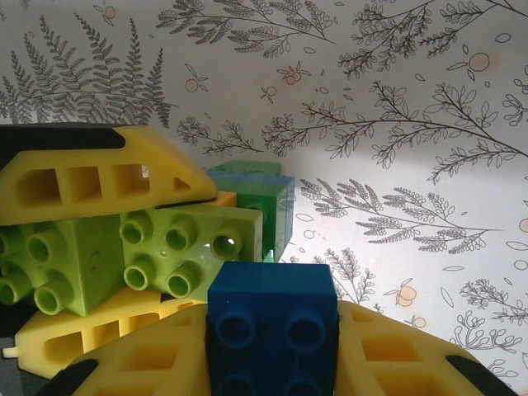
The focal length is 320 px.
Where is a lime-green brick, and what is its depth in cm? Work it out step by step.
Pixel: (248, 165)
Opposite edges: (221, 164), (281, 169)
Span in pixels = sqrt((281 - 221)^2 + (169 - 164)^2) = 60 px
Real span: about 3.8 cm
Distance = focal length * real span / span in pixels = 320 * 3.8 / 60 = 20.3 cm
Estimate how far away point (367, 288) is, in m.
0.201
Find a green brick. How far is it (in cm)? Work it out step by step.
Pixel: (67, 261)
Opposite edges: (57, 221), (64, 308)
Span in pixels = sqrt((64 - 57)^2 + (308 - 221)^2) = 87 px
Real span: about 2.7 cm
Distance = focal length * real span / span in pixels = 320 * 2.7 / 87 = 9.9 cm
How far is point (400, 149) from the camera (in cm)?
17.9
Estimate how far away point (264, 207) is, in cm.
12.5
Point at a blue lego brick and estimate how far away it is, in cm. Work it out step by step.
Pixel: (272, 338)
Opposite edges: (207, 328), (338, 328)
Span in pixels = 338 - 207 = 131 px
Real span: about 3.2 cm
Distance = focal length * real span / span in pixels = 320 * 3.2 / 131 = 7.8 cm
